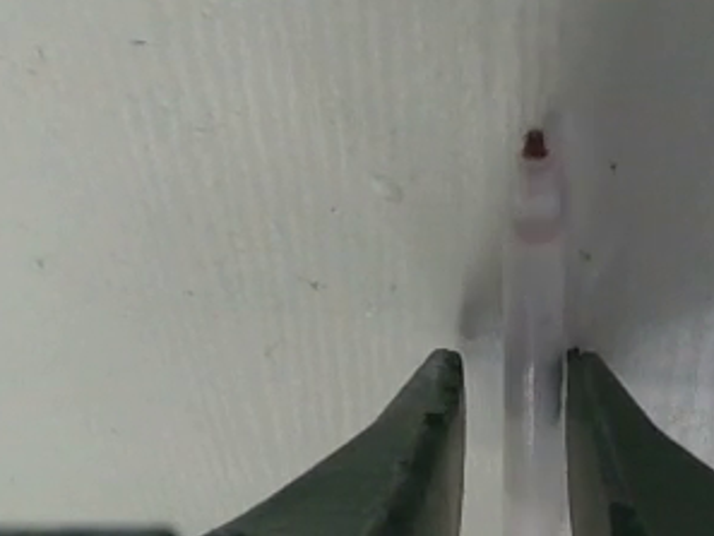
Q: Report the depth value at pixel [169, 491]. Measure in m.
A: approx. 0.211 m
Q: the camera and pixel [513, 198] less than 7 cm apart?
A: no
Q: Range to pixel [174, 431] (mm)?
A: approx. 198 mm
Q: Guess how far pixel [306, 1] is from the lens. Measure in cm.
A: approx. 13.1 cm
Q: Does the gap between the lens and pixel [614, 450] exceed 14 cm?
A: no
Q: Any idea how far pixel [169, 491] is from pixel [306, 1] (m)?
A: approx. 0.121 m
